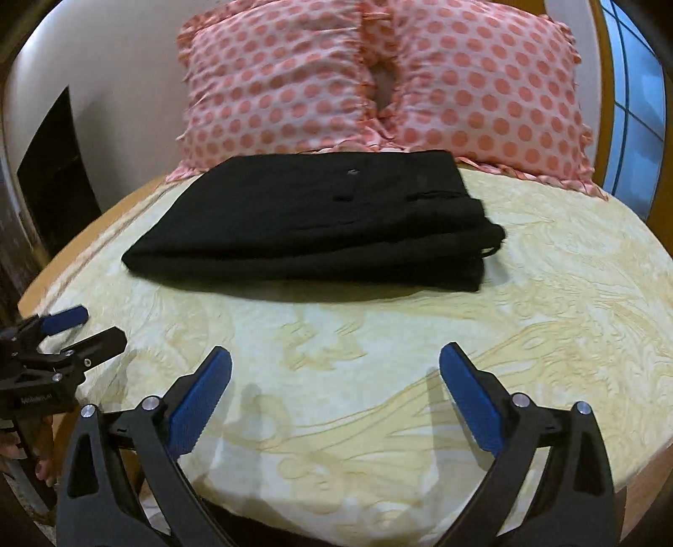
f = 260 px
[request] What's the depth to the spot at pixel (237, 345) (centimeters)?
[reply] roughly 14.1 cm
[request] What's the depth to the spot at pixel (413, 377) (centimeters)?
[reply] roughly 11.6 cm
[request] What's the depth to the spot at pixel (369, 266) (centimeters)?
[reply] roughly 15.1 cm
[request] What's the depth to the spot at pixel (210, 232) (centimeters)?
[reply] roughly 18.5 cm
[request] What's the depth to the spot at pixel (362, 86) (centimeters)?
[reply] roughly 39.3 cm
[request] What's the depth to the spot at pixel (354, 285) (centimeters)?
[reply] roughly 17.2 cm
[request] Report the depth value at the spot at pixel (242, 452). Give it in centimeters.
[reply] roughly 9.2 cm
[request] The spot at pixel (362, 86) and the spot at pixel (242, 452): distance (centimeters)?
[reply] roughly 53.5 cm
